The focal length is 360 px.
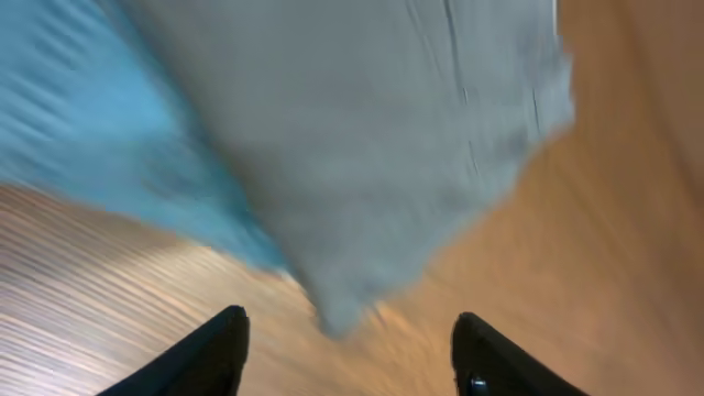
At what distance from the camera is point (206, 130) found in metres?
0.206

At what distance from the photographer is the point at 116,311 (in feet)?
0.664

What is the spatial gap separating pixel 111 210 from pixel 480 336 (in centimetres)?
19.8

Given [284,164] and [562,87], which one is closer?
[284,164]

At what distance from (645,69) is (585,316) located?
0.956 feet

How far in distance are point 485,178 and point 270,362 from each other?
22.9 centimetres

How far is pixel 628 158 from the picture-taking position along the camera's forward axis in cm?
41.3

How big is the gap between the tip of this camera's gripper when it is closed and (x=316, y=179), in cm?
15.5

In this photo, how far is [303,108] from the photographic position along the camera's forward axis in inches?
9.00

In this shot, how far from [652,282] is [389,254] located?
1.474 feet

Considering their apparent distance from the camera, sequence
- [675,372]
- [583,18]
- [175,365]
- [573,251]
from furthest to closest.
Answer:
[675,372] → [573,251] → [583,18] → [175,365]

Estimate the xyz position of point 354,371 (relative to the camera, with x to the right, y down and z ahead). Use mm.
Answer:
(2, 138, 286)

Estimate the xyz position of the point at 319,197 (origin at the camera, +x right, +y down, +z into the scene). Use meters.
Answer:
(-0.023, -0.001, 0.245)

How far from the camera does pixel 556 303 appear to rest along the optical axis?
39.6cm

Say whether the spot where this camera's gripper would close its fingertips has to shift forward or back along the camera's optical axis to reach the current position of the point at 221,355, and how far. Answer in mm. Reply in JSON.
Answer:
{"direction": "back", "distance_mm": 18}

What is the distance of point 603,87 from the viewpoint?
0.368m

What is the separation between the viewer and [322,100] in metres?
0.234

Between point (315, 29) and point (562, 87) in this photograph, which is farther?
point (562, 87)

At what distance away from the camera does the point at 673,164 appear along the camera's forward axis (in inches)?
18.21

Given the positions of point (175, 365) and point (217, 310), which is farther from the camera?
point (217, 310)

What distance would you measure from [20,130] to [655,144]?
0.593 m

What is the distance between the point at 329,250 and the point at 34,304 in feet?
0.546

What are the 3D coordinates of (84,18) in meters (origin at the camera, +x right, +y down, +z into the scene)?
(-0.130, -0.088, 0.171)

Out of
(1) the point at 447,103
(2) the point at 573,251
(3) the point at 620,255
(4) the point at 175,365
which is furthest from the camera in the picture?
(3) the point at 620,255

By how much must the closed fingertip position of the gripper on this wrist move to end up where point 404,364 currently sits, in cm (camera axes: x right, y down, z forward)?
(4.6, 11.0, 21.3)

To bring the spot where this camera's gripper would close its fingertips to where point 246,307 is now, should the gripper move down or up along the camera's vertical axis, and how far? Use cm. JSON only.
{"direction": "down", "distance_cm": 3.8}

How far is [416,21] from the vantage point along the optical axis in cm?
25.3
